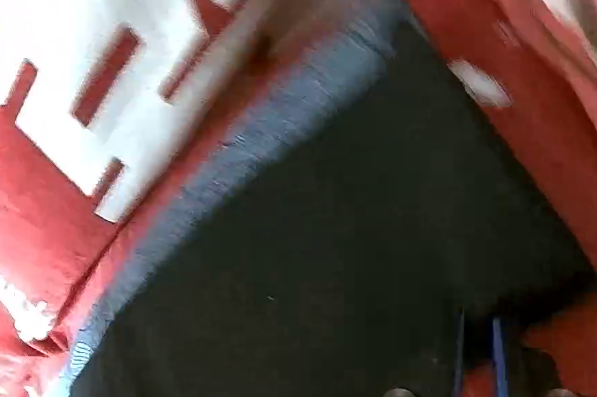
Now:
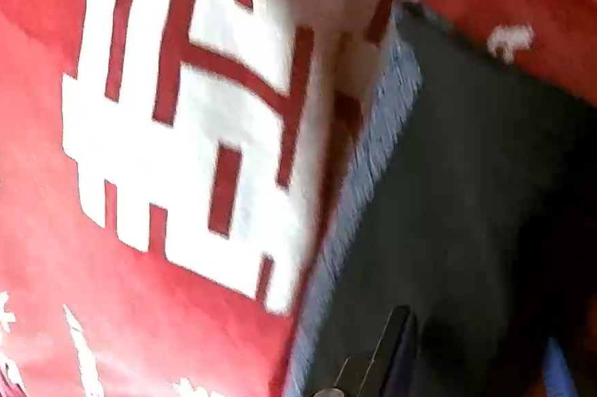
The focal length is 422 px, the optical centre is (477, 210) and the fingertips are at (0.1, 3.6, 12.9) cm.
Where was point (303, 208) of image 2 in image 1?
[175, 131]
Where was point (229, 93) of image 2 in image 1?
out of view
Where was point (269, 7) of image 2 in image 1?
out of view
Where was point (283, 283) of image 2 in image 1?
[122, 195]
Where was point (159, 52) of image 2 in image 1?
out of view
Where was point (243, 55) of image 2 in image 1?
out of view
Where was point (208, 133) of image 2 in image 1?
[116, 10]
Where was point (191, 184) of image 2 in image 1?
[72, 55]
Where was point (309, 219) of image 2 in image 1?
[174, 144]
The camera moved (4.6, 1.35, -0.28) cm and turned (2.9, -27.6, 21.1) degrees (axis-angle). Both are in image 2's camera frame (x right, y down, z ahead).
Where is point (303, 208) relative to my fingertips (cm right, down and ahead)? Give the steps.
Same point in image 1: (175, 131)
Lens distortion: too large to triangulate
Depth ~ 27.0 cm
Right of the camera ~ -11.8 cm
Down from the camera ~ -0.1 cm
From the fingertips = (right, down, depth) - fingertips = (-11.8, -0.1, 27.0) - (0.1, 3.6, 12.9) = (-11.9, -3.7, 14.1) cm
Between the fingers? no
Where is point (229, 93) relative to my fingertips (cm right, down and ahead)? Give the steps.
Same point in image 1: out of view, so can't triangulate
Depth ~ 21.7 cm
Right of the camera ~ -15.1 cm
Down from the camera ~ -7.1 cm
From the fingertips = (right, down, depth) - fingertips = (-15.1, -7.1, 21.7) - (0.1, 3.6, 12.9) = (-15.2, -10.7, 8.8) cm
Between the fingers? no
